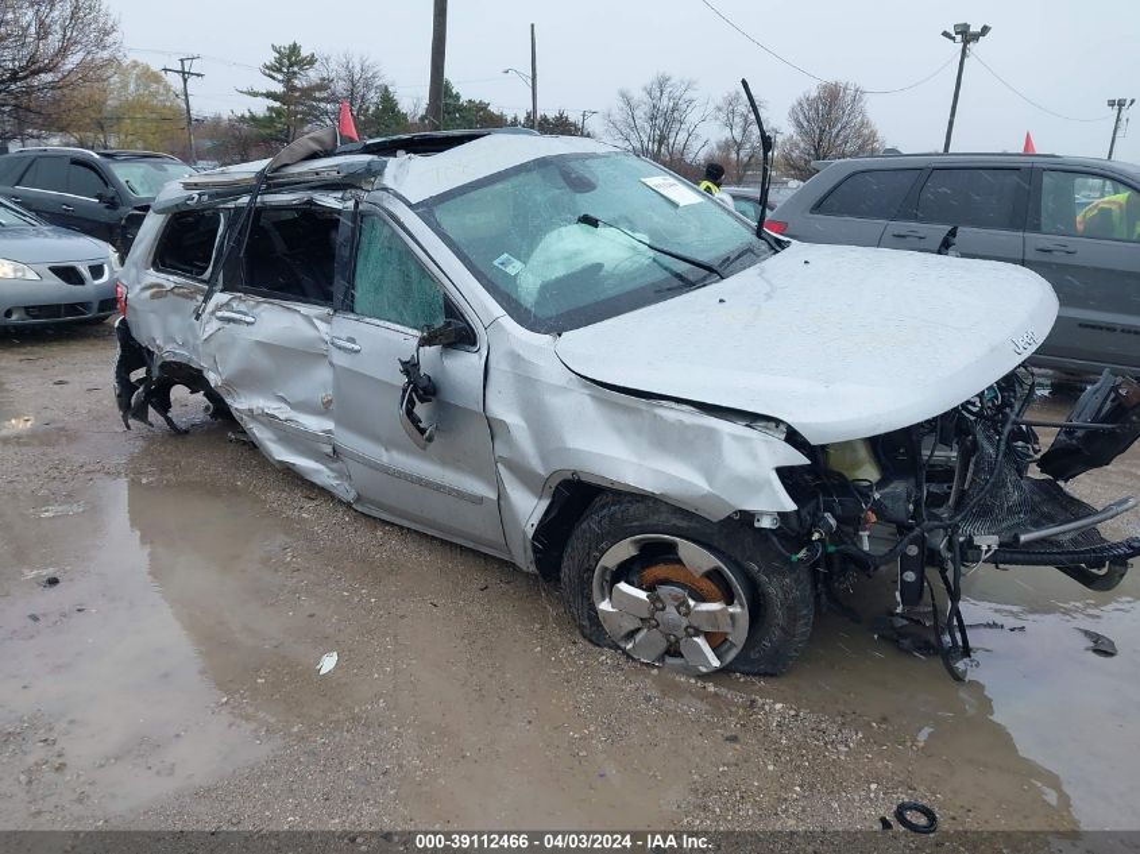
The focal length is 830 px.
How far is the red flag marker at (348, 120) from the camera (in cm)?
568.8
